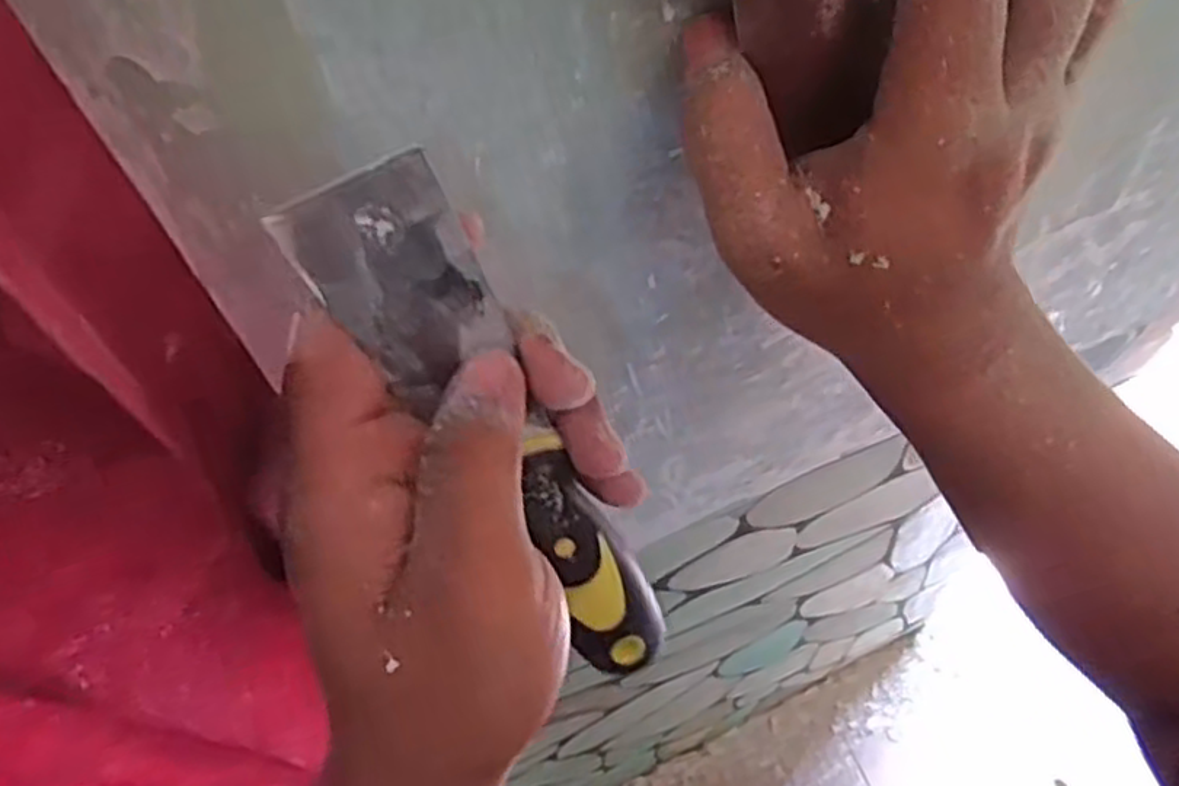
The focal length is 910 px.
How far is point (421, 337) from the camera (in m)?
0.24
